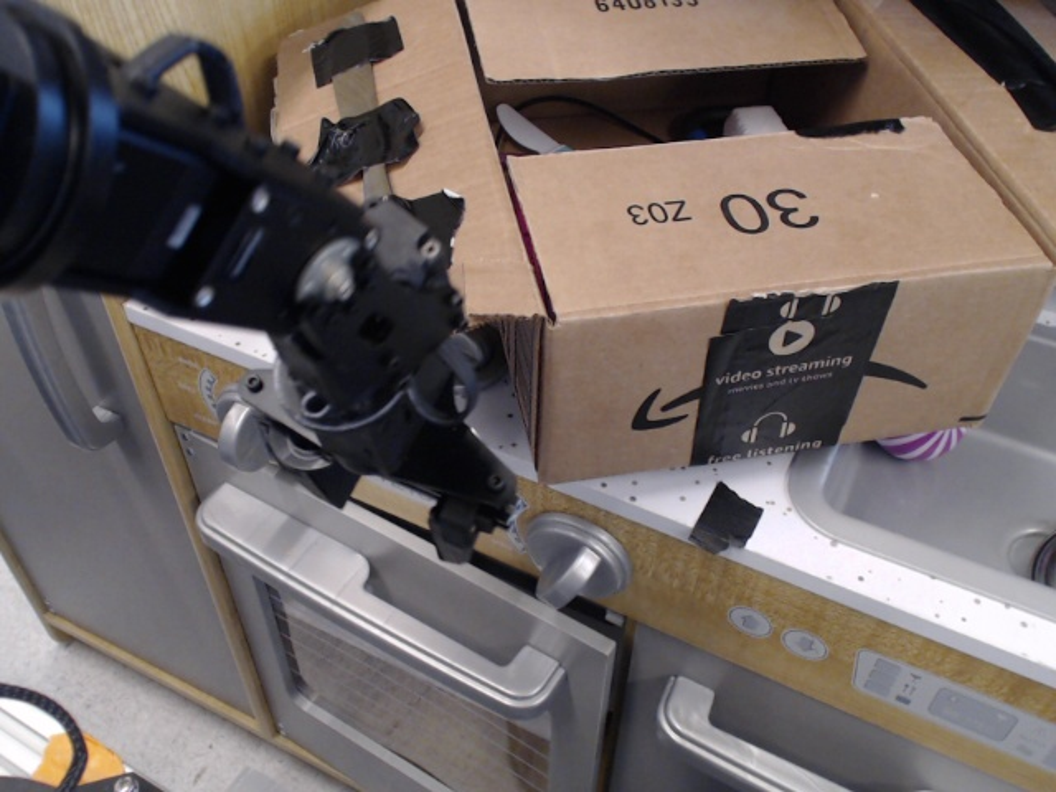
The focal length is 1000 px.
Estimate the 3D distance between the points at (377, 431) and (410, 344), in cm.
4.1
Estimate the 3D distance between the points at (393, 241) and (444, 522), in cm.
10.4
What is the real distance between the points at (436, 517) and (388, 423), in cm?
4.6
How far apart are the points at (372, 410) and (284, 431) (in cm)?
7.6
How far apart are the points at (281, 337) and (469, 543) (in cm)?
10.9
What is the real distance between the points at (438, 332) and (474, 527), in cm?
8.5
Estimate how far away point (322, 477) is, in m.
0.372
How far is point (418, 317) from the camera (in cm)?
25.5
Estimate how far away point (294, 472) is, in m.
0.362
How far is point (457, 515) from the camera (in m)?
0.324
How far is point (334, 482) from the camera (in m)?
0.384
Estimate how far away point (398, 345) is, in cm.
25.6
